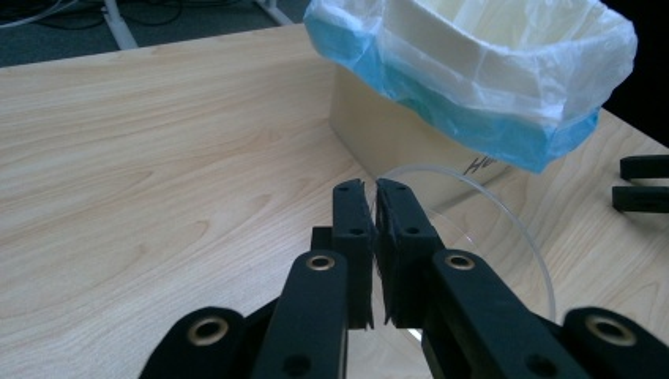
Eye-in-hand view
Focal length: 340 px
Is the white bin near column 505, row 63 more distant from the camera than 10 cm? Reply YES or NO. YES.
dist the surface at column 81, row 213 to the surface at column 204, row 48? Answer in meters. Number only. 0.231
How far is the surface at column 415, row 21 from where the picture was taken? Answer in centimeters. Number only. 19.3
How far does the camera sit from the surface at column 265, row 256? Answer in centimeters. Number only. 23.5
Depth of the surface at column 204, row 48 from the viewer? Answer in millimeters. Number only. 379
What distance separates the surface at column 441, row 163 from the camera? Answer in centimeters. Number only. 24.5
